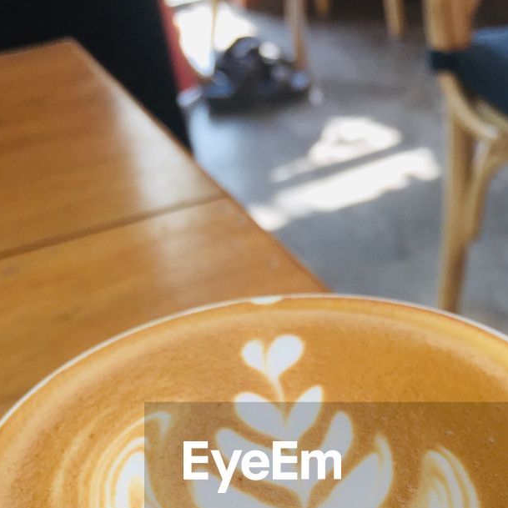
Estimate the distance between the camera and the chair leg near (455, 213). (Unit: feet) 8.0
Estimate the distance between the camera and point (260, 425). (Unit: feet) 3.6
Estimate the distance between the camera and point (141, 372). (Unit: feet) 3.7
